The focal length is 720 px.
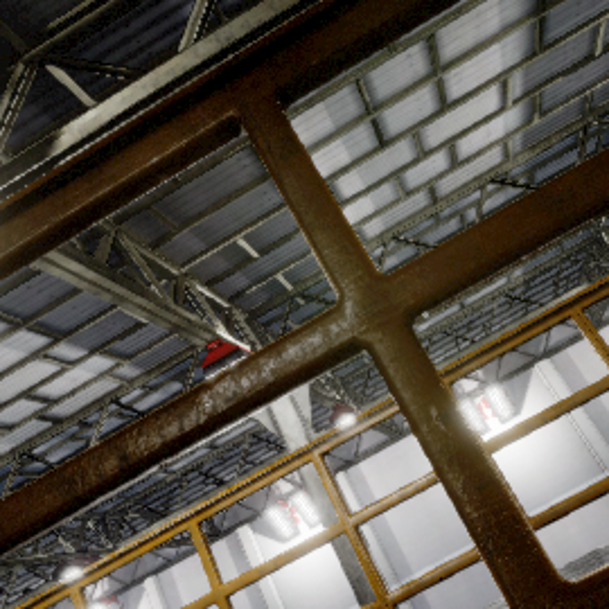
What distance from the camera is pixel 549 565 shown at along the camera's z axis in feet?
3.45

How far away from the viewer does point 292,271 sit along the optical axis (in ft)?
39.8

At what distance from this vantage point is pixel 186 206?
28.8ft

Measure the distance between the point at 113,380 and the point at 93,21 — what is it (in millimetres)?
8050

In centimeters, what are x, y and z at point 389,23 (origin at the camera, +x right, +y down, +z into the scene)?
(16, -53, 131)

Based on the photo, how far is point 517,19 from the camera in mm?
8515

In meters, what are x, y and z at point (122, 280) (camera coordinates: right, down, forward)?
(-1.93, -0.28, 7.54)

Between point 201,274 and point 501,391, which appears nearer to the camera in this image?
point 201,274

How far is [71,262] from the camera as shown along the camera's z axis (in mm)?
6464

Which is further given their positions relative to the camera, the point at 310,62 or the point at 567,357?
the point at 567,357

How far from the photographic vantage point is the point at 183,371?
13818 millimetres

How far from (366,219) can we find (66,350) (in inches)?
198

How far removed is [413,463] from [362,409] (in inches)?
302

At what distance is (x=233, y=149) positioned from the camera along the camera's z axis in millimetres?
8062

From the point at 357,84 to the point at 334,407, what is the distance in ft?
32.8

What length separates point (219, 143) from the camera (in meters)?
1.39

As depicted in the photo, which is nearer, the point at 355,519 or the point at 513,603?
the point at 513,603

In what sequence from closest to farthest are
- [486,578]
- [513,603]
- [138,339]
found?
[513,603] → [138,339] → [486,578]

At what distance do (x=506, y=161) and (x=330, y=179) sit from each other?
3.91 m

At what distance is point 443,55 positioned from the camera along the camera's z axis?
8.46 meters

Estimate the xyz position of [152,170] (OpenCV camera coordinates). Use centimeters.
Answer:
(-30, -27, 137)

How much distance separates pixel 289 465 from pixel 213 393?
4077mm

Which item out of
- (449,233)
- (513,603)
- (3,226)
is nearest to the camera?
(513,603)
